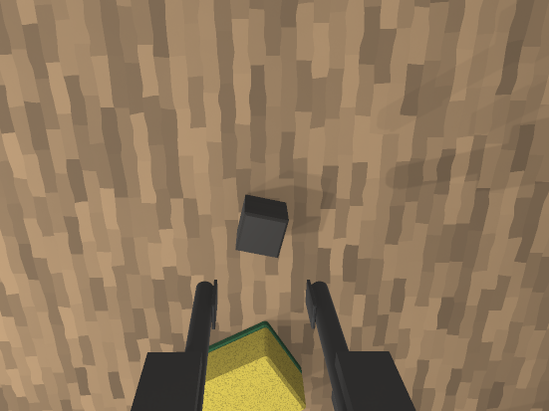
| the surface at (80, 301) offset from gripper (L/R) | left by 0.13 m |
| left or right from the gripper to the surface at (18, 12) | left |
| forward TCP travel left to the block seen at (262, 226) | 0.06 m |
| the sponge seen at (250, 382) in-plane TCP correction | left by 0.00 m / down by 0.11 m |
